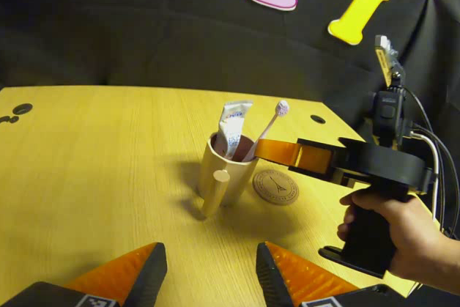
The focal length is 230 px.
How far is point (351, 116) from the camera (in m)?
0.88
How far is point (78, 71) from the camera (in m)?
0.50
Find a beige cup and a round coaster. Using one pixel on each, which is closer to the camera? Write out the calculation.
Beige cup: pixel (224, 173), depth ≈ 28.7 cm
Round coaster: pixel (276, 186), depth ≈ 41.6 cm
Comparison: 28.7 < 41.6
Closer: beige cup
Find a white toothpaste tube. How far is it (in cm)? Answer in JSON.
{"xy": [236, 107], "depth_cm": 30.9}
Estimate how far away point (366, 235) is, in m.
0.18
